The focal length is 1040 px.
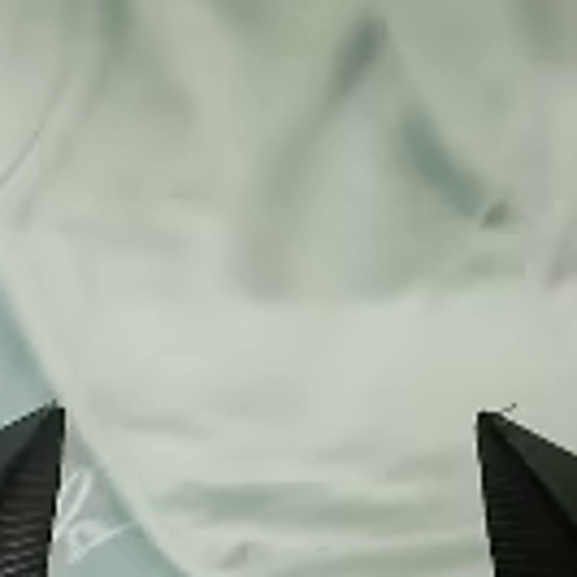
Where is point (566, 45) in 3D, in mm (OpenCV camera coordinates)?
(60, -53, 227)

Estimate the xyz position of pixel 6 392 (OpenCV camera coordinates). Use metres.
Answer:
(-0.076, 0.028, 0.281)

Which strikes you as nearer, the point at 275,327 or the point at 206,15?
the point at 206,15

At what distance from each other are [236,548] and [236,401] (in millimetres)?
70

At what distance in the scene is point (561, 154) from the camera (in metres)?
0.247

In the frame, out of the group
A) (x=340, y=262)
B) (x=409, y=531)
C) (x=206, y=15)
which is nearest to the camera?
(x=206, y=15)

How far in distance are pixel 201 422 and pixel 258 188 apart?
0.084 meters

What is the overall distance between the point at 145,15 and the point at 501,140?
0.285 ft

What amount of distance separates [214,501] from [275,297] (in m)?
0.085

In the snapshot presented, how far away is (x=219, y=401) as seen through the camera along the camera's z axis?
29.2cm

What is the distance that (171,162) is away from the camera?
237 millimetres

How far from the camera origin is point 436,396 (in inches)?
11.83

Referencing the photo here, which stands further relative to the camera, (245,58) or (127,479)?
(127,479)

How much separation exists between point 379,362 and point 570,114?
87 mm

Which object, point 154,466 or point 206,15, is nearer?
point 206,15

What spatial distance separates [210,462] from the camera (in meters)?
0.310

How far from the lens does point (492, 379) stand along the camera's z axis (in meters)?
0.298

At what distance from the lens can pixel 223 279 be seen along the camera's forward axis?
10.33 inches

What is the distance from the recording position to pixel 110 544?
33.2 centimetres

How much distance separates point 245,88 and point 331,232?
4.6 cm

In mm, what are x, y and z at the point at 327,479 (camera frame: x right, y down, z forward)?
(12, 59, 320)

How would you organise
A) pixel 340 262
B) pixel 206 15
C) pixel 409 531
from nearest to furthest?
pixel 206 15 → pixel 340 262 → pixel 409 531

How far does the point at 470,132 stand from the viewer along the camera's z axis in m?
0.240
